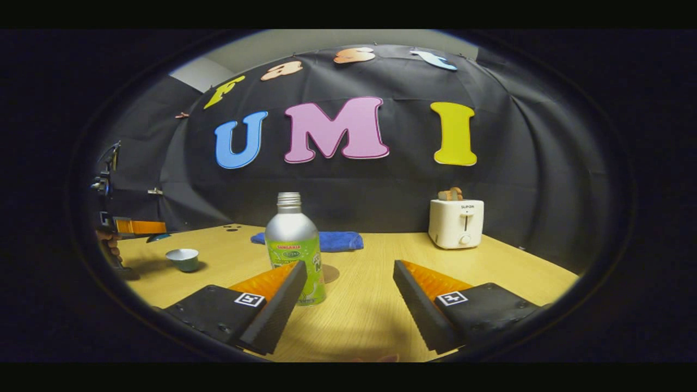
### How far is point 445,149 from me, looking through this camera?
20.9in.

### What depth would a depth sensor at the camera report for point 387,313?
7.0in.

### Find which of point 216,246 and point 370,87 lies farther from the camera.
Point 370,87.

